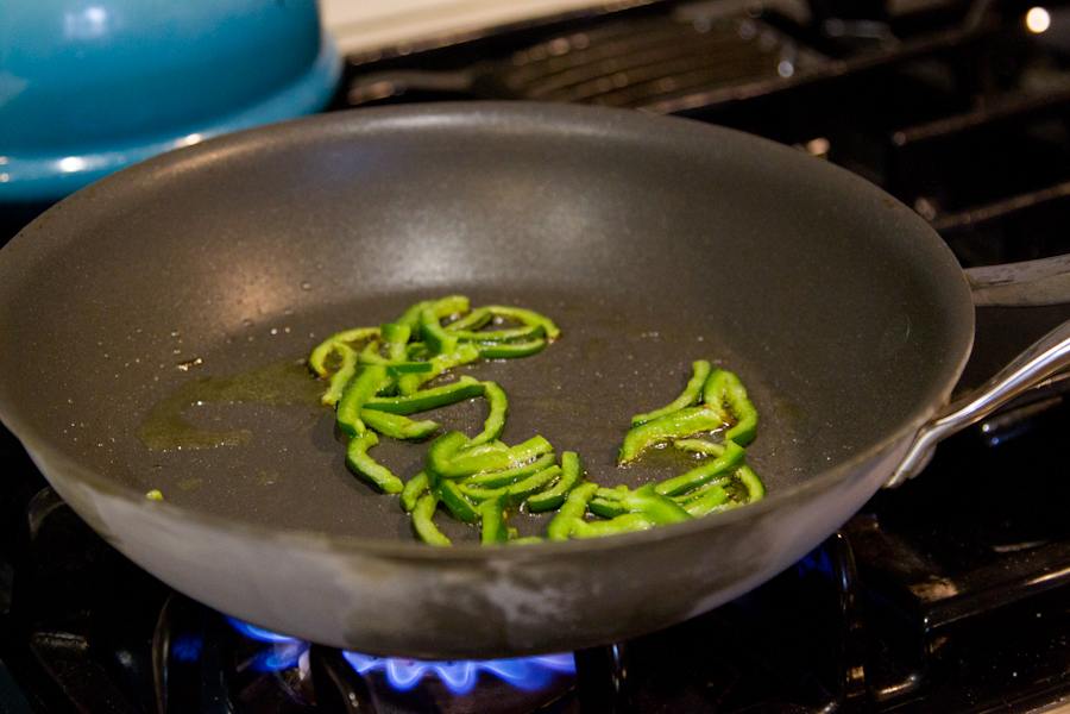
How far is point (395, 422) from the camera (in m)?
0.872
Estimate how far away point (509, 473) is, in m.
0.848
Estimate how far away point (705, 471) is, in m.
0.847
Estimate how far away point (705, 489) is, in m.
0.847
